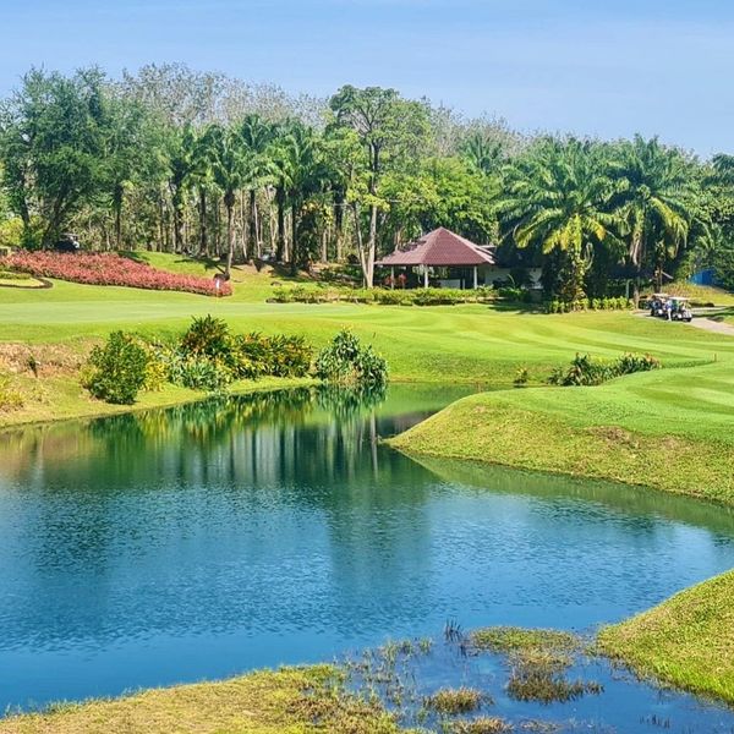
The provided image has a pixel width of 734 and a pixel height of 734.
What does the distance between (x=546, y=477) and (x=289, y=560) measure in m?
11.7

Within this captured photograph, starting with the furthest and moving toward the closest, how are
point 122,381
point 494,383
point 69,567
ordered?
point 494,383 → point 122,381 → point 69,567

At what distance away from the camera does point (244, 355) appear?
58719mm

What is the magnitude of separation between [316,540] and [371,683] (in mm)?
9402

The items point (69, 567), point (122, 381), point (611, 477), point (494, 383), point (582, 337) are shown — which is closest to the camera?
point (69, 567)

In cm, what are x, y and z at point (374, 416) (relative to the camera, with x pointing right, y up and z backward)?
(35, -215, -4809)

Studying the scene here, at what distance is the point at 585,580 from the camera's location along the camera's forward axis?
76.7ft

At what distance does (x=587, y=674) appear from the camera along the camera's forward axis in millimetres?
17672

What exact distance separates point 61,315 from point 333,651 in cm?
4951

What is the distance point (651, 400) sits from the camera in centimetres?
3950

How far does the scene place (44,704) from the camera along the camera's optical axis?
1661 centimetres

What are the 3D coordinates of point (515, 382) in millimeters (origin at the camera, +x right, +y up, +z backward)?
(7711, -793, -57469)

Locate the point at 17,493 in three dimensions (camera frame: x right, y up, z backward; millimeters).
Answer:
(-10016, -3631, -31766)

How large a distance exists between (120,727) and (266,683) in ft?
8.77

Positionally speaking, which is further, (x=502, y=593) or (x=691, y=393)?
(x=691, y=393)

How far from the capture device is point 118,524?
28.1 metres

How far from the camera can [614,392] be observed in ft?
135

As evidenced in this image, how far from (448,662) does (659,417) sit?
63.8ft

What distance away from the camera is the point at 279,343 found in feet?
198

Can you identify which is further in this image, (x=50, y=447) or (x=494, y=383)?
(x=494, y=383)

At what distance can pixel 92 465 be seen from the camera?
118ft

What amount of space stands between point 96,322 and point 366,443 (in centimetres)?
2390

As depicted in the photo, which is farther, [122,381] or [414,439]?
[122,381]
